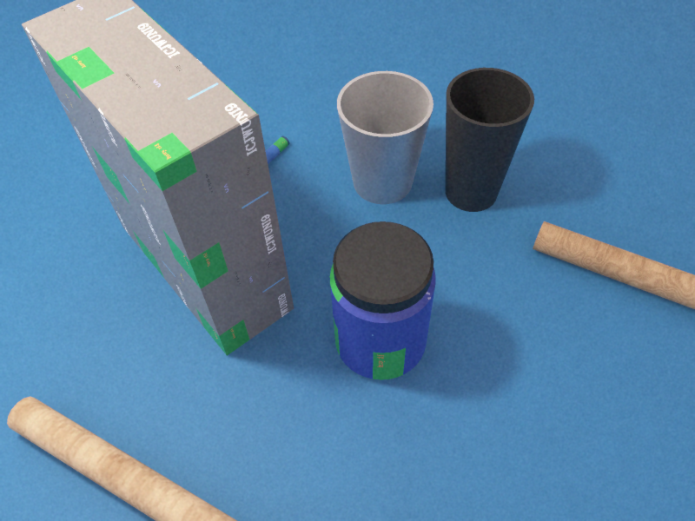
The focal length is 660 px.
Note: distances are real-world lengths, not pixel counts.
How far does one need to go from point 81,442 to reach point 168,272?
0.134m

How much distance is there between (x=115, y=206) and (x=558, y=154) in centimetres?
39.4

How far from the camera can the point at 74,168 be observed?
0.614m

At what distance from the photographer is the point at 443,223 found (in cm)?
56.5

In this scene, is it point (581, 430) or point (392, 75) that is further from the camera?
point (392, 75)

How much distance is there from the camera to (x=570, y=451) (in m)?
0.450

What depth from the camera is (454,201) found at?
57.0 centimetres

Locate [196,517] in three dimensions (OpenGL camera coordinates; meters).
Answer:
(-0.093, -0.160, -0.407)

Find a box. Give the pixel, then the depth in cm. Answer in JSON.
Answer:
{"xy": [172, 161], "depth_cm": 33.3}

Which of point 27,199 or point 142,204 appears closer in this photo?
point 142,204

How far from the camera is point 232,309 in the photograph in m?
0.460

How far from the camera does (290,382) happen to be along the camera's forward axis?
48.4 cm

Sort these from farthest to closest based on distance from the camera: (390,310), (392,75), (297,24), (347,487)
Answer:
(297,24), (392,75), (347,487), (390,310)

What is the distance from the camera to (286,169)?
60.6cm

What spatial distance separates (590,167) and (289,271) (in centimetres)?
29.0

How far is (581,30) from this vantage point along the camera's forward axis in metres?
0.711

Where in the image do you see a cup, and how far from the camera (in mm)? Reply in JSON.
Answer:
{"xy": [480, 142], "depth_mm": 493}

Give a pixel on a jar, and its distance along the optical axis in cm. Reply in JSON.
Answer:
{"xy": [381, 299], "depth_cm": 39.5}

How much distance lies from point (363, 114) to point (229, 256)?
0.685ft

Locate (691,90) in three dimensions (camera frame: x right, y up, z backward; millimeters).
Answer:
(341, 169, -652)
